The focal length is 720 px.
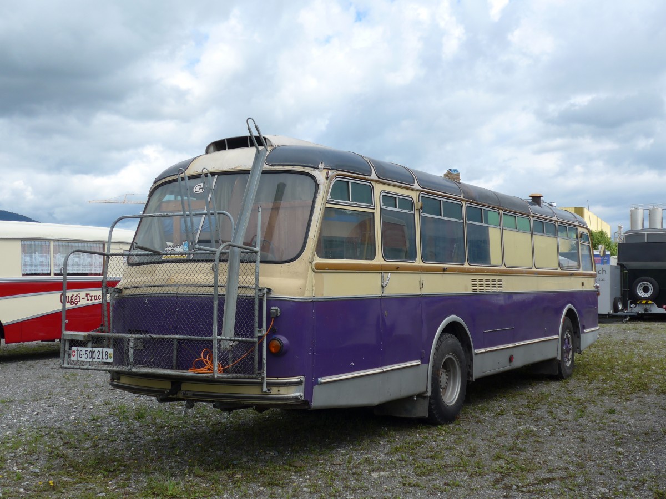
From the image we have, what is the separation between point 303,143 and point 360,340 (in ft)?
7.08

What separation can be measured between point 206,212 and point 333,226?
1.18m

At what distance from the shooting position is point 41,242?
14.2m

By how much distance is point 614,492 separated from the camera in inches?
228

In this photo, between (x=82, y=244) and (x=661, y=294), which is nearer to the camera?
(x=82, y=244)

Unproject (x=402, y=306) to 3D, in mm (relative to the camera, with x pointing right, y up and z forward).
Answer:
(737, -608, 7578)

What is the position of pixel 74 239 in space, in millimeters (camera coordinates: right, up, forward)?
(-5322, 200, 14727)

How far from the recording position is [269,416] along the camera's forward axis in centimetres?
870

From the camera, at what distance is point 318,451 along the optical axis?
23.2 feet

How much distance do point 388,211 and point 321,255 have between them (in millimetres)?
1312

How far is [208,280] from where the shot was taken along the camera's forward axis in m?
6.44

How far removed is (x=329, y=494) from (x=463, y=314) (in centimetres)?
368

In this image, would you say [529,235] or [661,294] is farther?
[661,294]

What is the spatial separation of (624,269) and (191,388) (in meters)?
22.3

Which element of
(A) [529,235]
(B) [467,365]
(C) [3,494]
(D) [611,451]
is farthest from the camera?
(A) [529,235]

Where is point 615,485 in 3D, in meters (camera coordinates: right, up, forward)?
(2.35, -1.97, 5.98)

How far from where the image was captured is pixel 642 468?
6410 mm

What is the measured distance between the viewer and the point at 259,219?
20.3 ft

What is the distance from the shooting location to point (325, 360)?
6363mm

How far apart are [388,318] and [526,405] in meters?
3.32

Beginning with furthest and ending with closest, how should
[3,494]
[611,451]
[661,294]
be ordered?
[661,294], [611,451], [3,494]

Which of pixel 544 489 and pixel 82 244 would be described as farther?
pixel 82 244

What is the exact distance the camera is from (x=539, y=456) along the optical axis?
691cm
